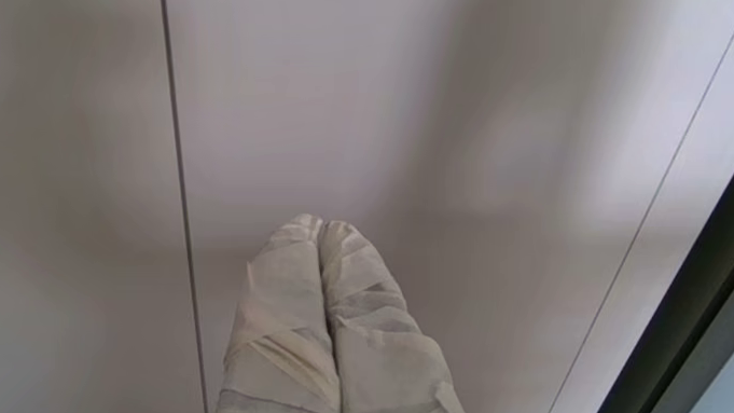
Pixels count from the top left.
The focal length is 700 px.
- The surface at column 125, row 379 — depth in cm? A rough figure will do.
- I'd say 80 cm.
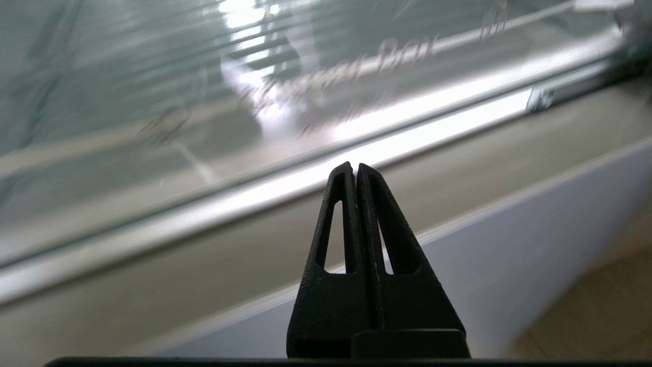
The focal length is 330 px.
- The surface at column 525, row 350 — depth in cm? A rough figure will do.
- I'd say 83 cm.
